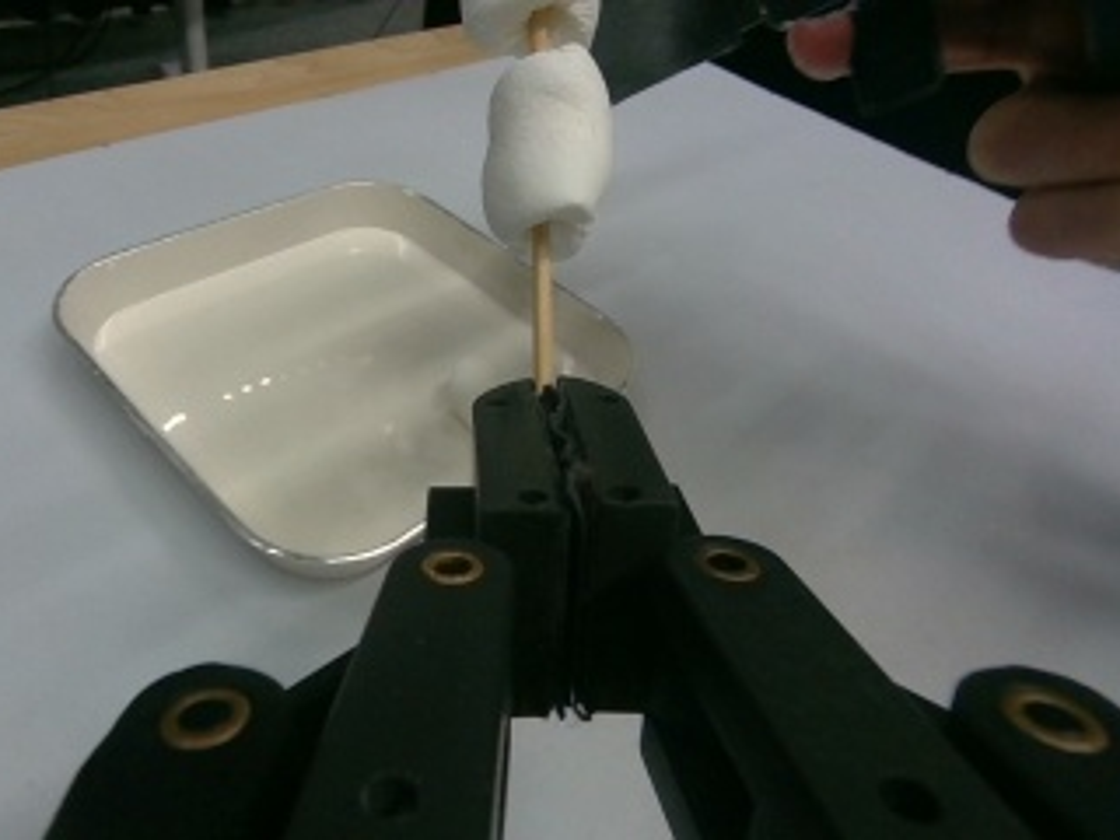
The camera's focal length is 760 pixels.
Input: To pick up the white marshmallow @ x=547, y=166, how wide is it across?
Output: 1.0 inches
Input: The shallow white tray or the white marshmallow @ x=547, y=166: which one is nearer the camera?
Output: the white marshmallow
